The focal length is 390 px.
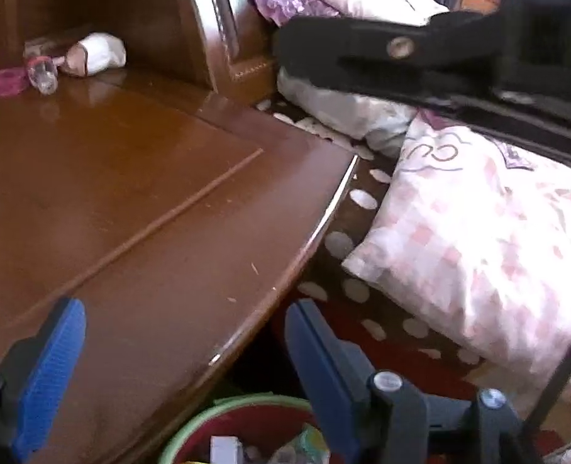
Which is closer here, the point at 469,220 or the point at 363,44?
the point at 363,44

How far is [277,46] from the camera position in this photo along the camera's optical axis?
103 mm

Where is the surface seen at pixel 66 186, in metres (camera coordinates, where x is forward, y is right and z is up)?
(0.222, -0.142, 0.029)

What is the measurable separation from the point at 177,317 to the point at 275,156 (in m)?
0.169

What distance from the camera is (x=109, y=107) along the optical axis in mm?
313

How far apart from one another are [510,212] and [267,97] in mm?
337

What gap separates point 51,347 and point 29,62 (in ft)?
1.321

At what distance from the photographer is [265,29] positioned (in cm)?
46.1

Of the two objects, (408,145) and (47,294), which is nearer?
(47,294)

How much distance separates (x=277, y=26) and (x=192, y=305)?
1.438 ft

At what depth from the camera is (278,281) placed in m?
0.211

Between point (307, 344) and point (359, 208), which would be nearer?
point (307, 344)

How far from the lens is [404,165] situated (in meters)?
0.398

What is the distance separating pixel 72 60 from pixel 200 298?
319 mm

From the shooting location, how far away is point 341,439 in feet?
0.252

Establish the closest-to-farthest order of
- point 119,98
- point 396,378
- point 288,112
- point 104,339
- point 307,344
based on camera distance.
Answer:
1. point 396,378
2. point 307,344
3. point 104,339
4. point 119,98
5. point 288,112

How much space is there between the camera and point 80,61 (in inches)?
13.21

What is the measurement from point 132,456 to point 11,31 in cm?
42.0

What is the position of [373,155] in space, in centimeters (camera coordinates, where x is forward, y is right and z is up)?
(48.7, 11.8, 9.5)

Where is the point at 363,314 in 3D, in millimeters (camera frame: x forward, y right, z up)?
(401, 86, -87)

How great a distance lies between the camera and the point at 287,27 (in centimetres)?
10.0

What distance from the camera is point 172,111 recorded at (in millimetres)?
327

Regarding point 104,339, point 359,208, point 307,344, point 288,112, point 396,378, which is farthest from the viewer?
point 288,112
